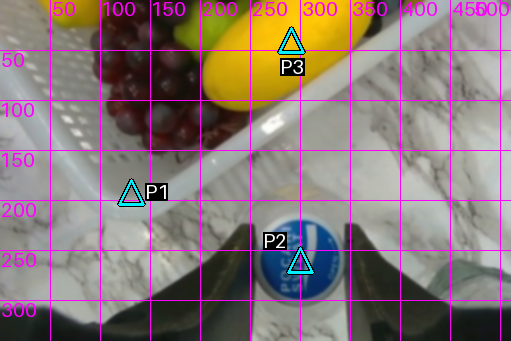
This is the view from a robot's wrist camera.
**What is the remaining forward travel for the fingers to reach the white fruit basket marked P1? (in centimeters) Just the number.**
7.6

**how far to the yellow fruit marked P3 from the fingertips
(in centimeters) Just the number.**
13.2

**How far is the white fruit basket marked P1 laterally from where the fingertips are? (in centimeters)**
left 10.4

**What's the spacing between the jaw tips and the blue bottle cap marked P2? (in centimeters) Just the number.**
2.1

